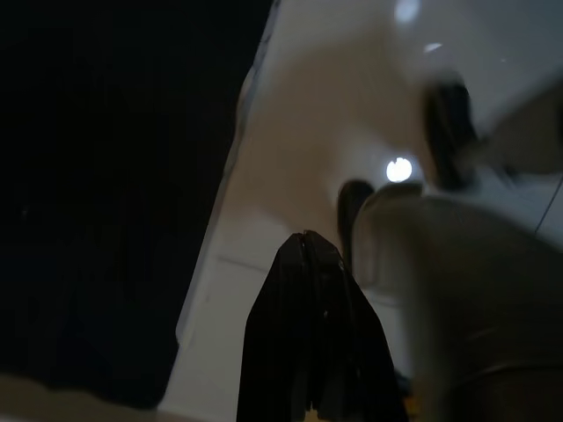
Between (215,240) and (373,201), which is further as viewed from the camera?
(215,240)

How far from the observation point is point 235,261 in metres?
0.604

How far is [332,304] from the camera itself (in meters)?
0.073

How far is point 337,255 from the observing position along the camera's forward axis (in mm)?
86

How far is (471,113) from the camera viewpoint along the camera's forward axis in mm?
590

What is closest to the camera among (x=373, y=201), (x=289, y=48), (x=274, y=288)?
(x=274, y=288)

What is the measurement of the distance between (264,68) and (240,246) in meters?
0.291

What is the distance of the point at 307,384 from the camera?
69 mm

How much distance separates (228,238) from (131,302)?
193 millimetres

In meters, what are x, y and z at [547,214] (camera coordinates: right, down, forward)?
(0.482, 0.003, 0.629)

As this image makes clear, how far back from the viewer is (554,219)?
0.632m

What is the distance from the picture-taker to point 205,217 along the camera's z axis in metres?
0.570

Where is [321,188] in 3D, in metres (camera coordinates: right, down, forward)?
(0.068, -0.040, 0.603)

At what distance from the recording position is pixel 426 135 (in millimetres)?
596

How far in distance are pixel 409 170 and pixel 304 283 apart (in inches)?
22.71

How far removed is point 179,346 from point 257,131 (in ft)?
1.257

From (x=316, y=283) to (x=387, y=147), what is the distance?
0.564 m

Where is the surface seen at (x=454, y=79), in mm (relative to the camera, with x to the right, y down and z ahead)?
(288, -221, 580)

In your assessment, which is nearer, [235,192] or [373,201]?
[373,201]

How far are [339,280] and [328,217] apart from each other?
1.764 ft

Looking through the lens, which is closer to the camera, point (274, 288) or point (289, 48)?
point (274, 288)

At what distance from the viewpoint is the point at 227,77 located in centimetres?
53.1

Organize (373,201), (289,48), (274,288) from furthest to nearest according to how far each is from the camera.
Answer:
(289,48), (373,201), (274,288)
